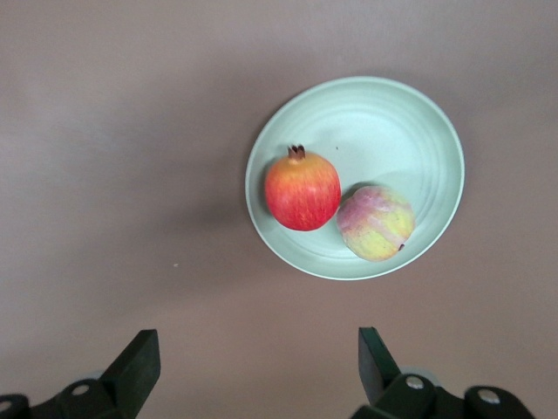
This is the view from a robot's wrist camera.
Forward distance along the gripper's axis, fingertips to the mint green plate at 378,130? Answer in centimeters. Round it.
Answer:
20 centimeters
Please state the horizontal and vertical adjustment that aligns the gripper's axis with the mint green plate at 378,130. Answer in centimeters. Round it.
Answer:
11 centimeters to the right and 12 centimeters up
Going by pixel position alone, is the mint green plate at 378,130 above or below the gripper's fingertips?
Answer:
above
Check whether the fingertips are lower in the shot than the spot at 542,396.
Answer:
no
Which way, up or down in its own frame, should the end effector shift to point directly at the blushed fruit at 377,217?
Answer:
up
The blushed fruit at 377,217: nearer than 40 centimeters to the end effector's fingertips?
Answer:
yes
